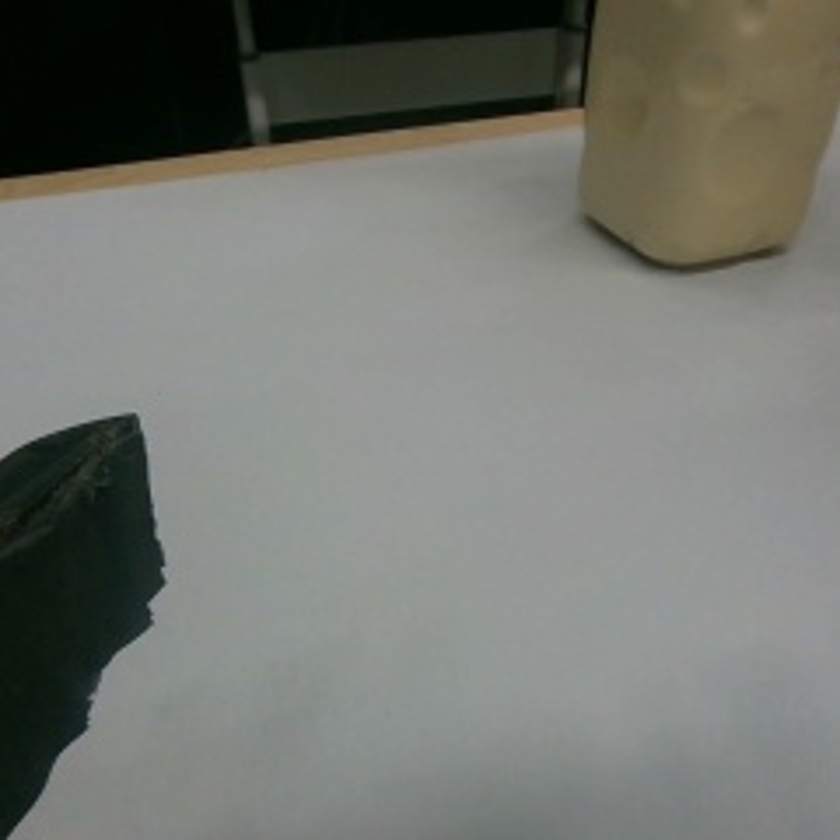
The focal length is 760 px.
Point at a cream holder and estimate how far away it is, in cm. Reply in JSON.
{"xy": [715, 120], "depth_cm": 27.9}
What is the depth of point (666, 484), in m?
0.220
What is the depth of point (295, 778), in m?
0.152
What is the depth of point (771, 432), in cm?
23.9
